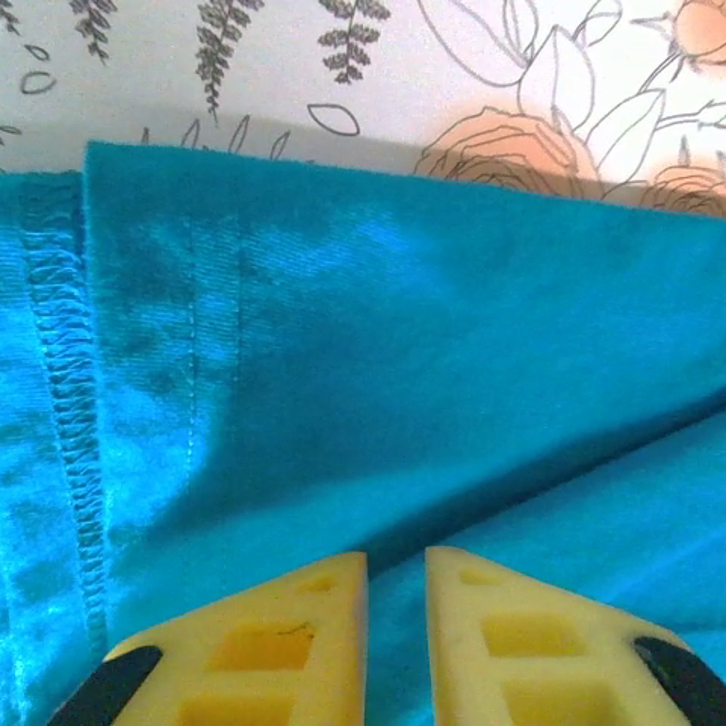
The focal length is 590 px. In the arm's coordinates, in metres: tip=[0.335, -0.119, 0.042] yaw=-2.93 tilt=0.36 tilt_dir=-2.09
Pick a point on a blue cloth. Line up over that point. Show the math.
Blue cloth: at (238, 369)
Where the gripper would land: (374, 531)
Gap right in the picture ≈ -0.022 m
Gap up in the picture ≈ 0.033 m
Picture right, in the arm's axes = (cos(yaw), sin(yaw)) = (cos(-2.93), sin(-2.93)) = (-0.978, -0.210)
Picture up, in the arm's axes = (-sin(yaw), cos(yaw)) = (0.210, -0.978)
Move = gap right * picture right + gap up * picture up = -0.022 * (-0.978, -0.210) + 0.033 * (0.210, -0.978) = (0.028, -0.028) m
New position = tip + move = (0.335, -0.119) + (0.028, -0.028) = (0.363, -0.147) m
Distance to move = sqrt(0.028^2 + (-0.028)^2) = 0.040 m
Lined up already (within 0.02 m)? 0.040 >= 0.02, so no
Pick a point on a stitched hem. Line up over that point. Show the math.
Stitched hem: at (53, 235)
Where the gripper would land: (374, 531)
Gap right in the picture ≈ -0.046 m
Gap up in the picture ≈ 0.055 m
Picture right, in the arm's axes = (cos(yaw), sin(yaw)) = (cos(-2.93), sin(-2.93)) = (-0.978, -0.210)
Picture up, in the arm's axes = (-sin(yaw), cos(yaw)) = (0.210, -0.978)
Move = gap right * picture right + gap up * picture up = -0.046 * (-0.978, -0.210) + 0.055 * (0.210, -0.978) = (0.057, -0.044) m
New position = tip + move = (0.335, -0.119) + (0.057, -0.044) = (0.392, -0.163) m
Distance to move = sqrt(0.057^2 + (-0.044)^2) = 0.072 m
Lined up already (within 0.02 m)? 0.072 >= 0.02, so no
